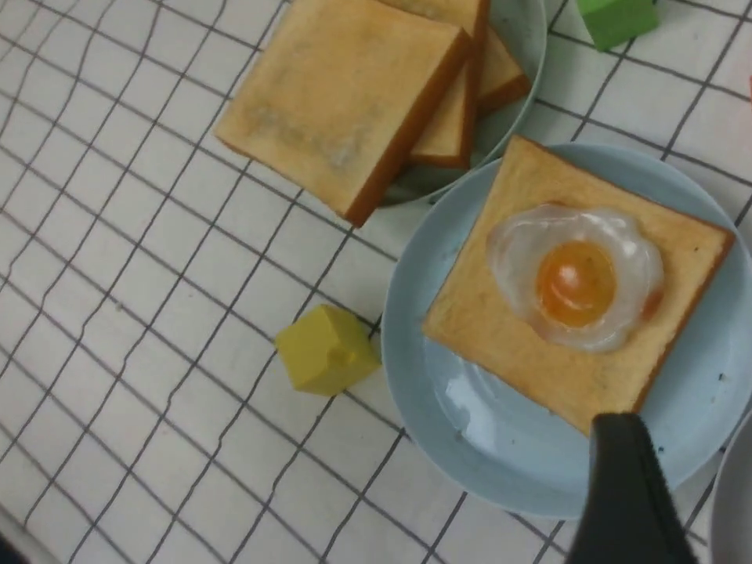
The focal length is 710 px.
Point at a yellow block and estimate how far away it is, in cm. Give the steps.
Position in the image: (323, 345)
Edges: (288, 371), (362, 331)
Apparent size = sqrt((362 - 288)^2 + (371 - 331)^2) = 84 px
Actual size ≈ 4.5 cm
Depth = focal length * actual size / apparent size = 710 * 4.5 / 84 = 38.0 cm
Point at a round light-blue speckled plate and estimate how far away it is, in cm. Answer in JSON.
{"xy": [507, 449], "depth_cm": 35.6}
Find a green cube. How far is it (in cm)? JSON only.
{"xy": [625, 26], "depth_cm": 37.8}
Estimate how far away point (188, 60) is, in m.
0.521
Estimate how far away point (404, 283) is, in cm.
38.6
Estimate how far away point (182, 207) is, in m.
0.486
